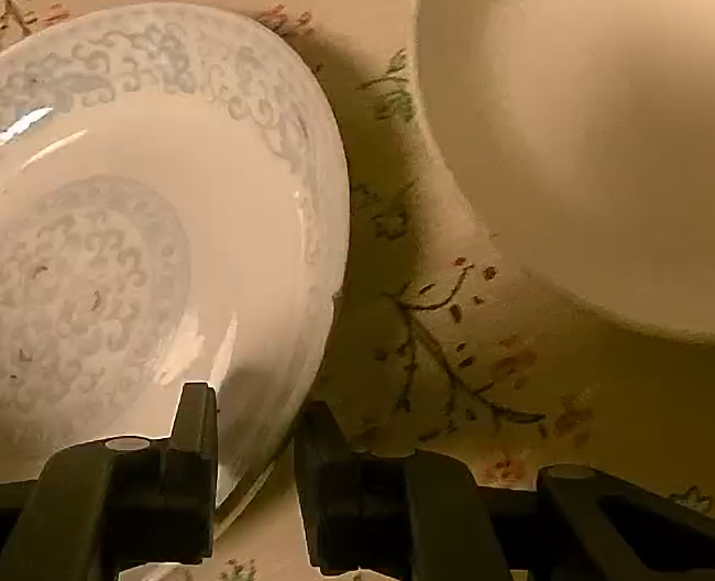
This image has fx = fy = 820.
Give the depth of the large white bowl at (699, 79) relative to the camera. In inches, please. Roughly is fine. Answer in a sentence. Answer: Relative to the camera, the large white bowl at (699, 79) sits at a depth of 7 inches.
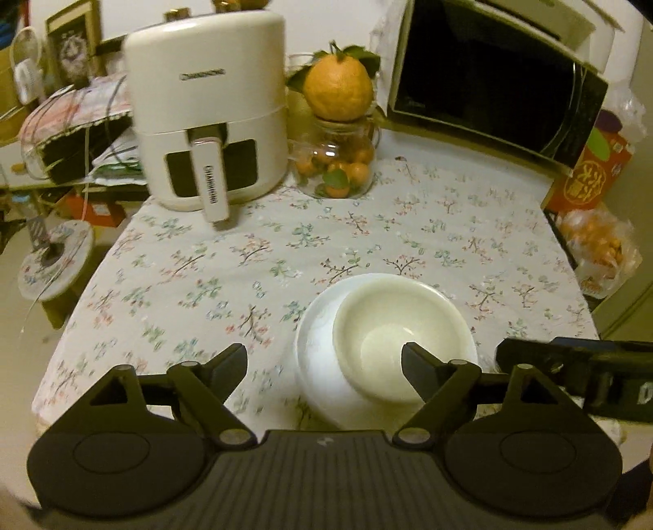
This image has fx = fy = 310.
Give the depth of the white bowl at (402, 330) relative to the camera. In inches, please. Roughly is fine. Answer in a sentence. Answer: Relative to the camera, the white bowl at (402, 330) sits at a depth of 11 inches.
